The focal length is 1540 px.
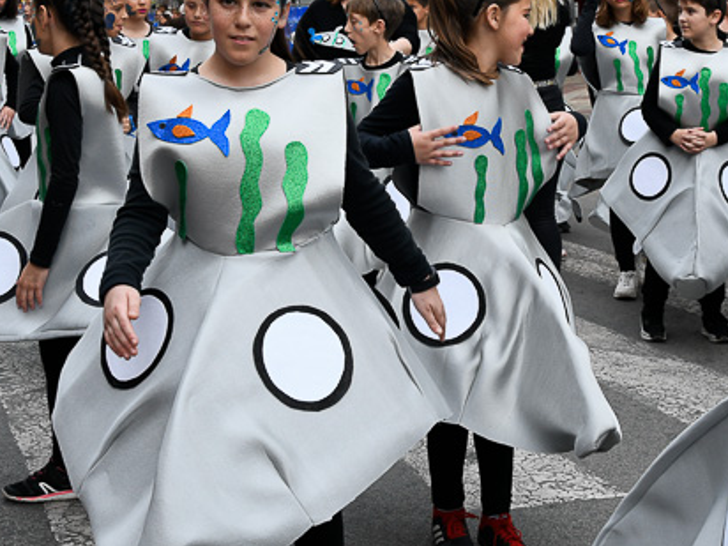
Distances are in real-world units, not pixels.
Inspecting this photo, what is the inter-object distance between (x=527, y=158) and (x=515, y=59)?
1.01 ft

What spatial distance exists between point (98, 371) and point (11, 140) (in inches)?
246

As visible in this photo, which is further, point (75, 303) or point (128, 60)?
point (128, 60)

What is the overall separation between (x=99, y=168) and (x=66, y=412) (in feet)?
5.72

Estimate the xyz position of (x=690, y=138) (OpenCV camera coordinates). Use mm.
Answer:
(1630, -672, 7628)

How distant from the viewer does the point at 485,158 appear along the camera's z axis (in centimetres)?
462

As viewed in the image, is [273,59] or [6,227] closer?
[273,59]

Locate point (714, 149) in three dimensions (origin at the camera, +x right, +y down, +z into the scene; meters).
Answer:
(1.81, -0.64, 7.87)

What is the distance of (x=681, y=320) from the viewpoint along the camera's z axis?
27.6 feet

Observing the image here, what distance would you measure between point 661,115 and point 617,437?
148 inches

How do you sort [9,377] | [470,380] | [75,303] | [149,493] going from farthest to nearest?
[9,377], [75,303], [470,380], [149,493]

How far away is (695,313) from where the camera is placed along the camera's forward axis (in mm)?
8633

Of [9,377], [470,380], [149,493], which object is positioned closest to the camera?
[149,493]

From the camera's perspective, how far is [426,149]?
4.54 metres

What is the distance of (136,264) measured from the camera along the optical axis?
3672 millimetres

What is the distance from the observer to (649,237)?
7.77 meters

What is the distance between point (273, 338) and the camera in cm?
361

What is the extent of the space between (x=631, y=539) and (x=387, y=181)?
377cm

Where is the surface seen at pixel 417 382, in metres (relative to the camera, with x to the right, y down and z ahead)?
(0.13, 0.27, 3.80)

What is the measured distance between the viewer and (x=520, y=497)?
5378 mm

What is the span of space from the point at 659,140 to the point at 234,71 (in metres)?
4.55

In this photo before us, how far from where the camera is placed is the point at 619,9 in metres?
9.30

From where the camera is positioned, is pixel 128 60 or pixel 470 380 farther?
pixel 128 60
